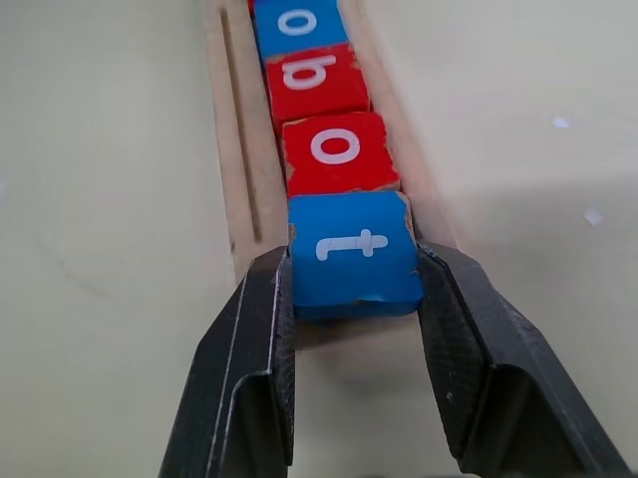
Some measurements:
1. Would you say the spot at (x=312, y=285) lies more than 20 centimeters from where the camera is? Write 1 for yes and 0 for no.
0
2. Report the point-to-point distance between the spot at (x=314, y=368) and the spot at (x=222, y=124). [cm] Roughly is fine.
8 centimeters
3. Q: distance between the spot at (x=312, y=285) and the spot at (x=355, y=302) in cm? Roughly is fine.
1 centimeter
